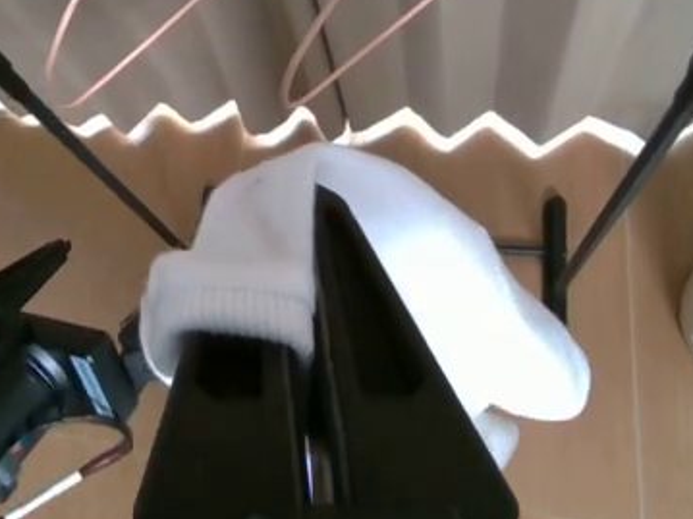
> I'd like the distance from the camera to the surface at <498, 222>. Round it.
The depth is 1.4m.
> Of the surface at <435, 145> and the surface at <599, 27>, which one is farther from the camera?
The more distant is the surface at <435, 145>.
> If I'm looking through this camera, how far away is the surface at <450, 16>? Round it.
1.1m, roughly.
